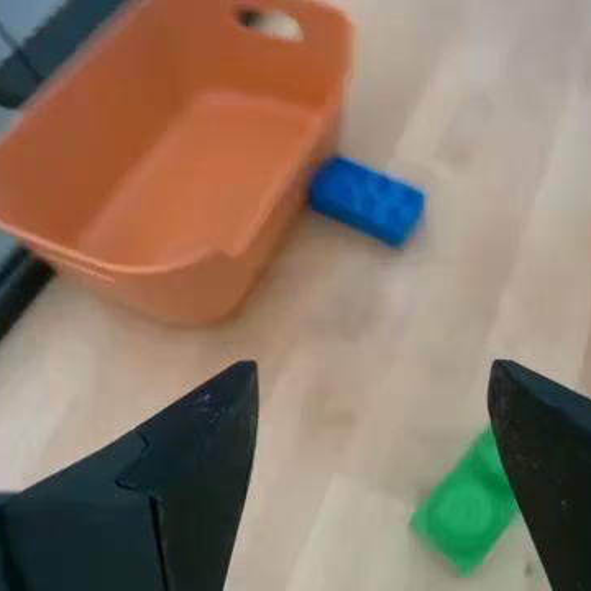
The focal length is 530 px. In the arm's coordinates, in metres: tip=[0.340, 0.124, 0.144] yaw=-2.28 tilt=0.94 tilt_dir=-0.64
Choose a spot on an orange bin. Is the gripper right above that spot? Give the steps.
Orange bin: pixel (140, 178)
Where the gripper would land: (387, 533)
Offset right in the image: about -0.151 m
Offset up in the image: about 0.220 m
Image right, in the arm's axes = (cos(yaw), sin(yaw)) = (cos(-2.28), sin(-2.28)) = (-0.651, -0.759)
Image up, in the arm's axes = (-sin(yaw), cos(yaw)) = (0.759, -0.651)
Move = offset right * image right + offset up * image up = -0.151 * (-0.651, -0.759) + 0.220 * (0.759, -0.651) = (0.265, -0.029) m
Target = tip + move = (0.340, 0.124) + (0.265, -0.029) = (0.605, 0.095) m
Length of the move = sqrt(0.265^2 + (-0.029)^2) = 0.267 m
Lined up (within 0.02 m)? 0.267 >= 0.02, so no
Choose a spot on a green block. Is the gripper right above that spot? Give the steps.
Green block: pixel (468, 509)
Where the gripper would land: (387, 533)
Offset right in the image: about 0.034 m
Offset up in the image: about 0.002 m
Image right, in the arm's axes = (cos(yaw), sin(yaw)) = (cos(-2.28), sin(-2.28)) = (-0.651, -0.759)
Image up, in the arm's axes = (-sin(yaw), cos(yaw)) = (0.759, -0.651)
Move = offset right * image right + offset up * image up = 0.034 * (-0.651, -0.759) + 0.002 * (0.759, -0.651) = (-0.021, -0.027) m
Target = tip + move = (0.340, 0.124) + (-0.021, -0.027) = (0.319, 0.097) m
Length of the move = sqrt((-0.021)^2 + (-0.027)^2) = 0.034 m
Lined up (within 0.02 m)? 0.034 >= 0.02, so no
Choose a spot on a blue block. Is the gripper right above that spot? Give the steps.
Blue block: pixel (366, 199)
Where the gripper would land: (387, 533)
Offset right in the image: about -0.001 m
Offset up in the image: about 0.175 m
Image right, in the arm's axes = (cos(yaw), sin(yaw)) = (cos(-2.28), sin(-2.28)) = (-0.651, -0.759)
Image up, in the arm's axes = (-sin(yaw), cos(yaw)) = (0.759, -0.651)
Move = offset right * image right + offset up * image up = -0.001 * (-0.651, -0.759) + 0.175 * (0.759, -0.651) = (0.133, -0.113) m
Target = tip + move = (0.340, 0.124) + (0.133, -0.113) = (0.473, 0.011) m
Length of the move = sqrt(0.133^2 + (-0.113)^2) = 0.175 m
Lined up (within 0.02 m)? 0.175 >= 0.02, so no
